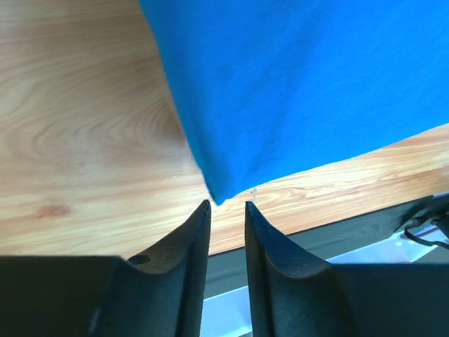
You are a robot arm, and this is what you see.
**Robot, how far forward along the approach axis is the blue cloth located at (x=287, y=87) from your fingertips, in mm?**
That'd be 13 mm.

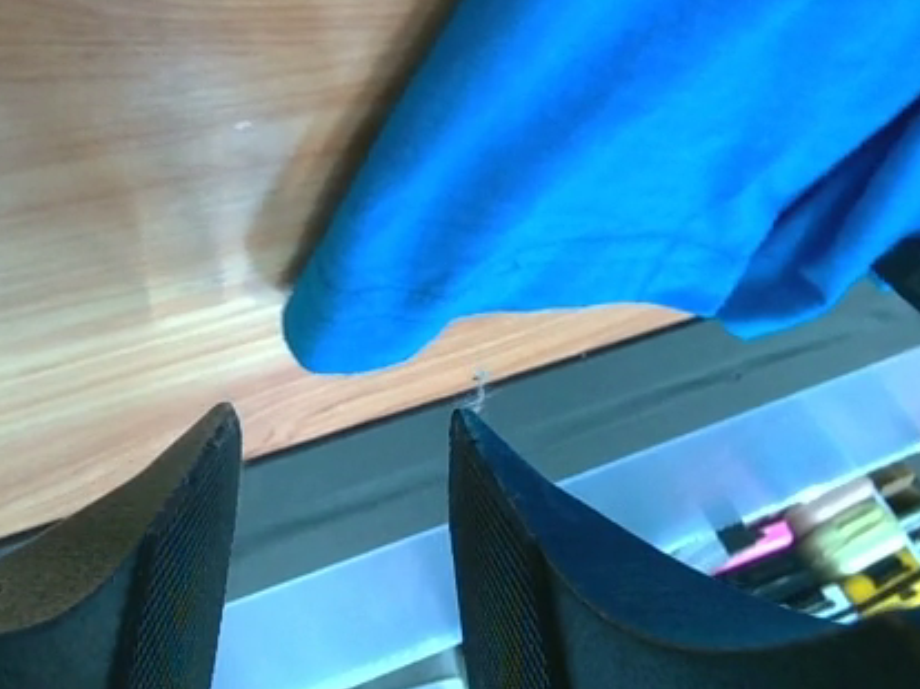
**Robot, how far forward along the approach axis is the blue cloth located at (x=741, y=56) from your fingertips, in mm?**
That'd be 46 mm.

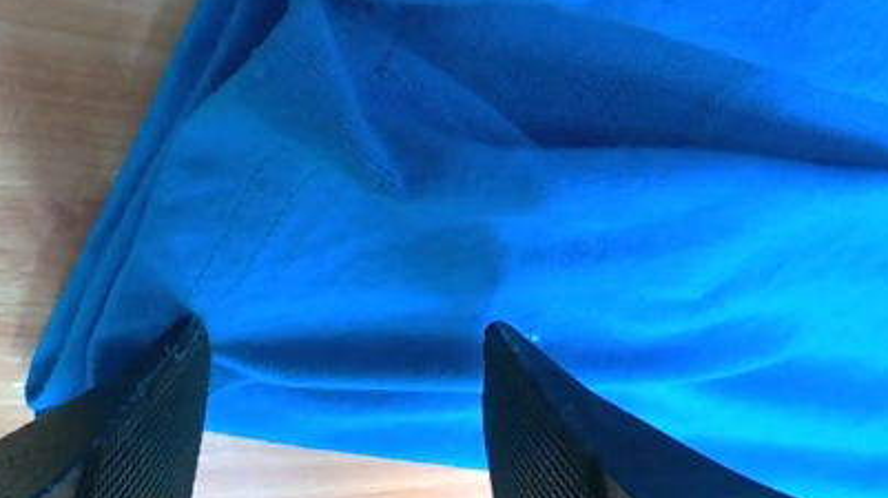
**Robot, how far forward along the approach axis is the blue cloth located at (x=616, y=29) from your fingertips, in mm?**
That'd be 11 mm.

